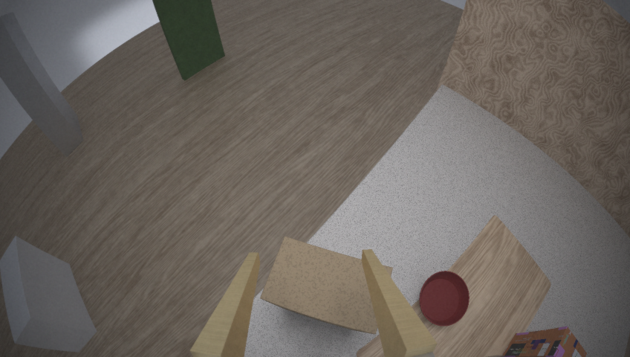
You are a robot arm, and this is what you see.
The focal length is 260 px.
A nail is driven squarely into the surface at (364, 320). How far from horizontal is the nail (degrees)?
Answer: 90
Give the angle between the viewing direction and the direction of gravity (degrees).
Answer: 32
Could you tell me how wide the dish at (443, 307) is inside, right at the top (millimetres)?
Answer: 91
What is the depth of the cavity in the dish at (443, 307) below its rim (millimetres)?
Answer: 20
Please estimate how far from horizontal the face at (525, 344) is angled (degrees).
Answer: 90
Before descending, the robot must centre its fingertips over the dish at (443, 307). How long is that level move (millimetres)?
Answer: 213
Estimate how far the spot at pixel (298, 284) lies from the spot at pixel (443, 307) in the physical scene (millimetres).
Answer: 285
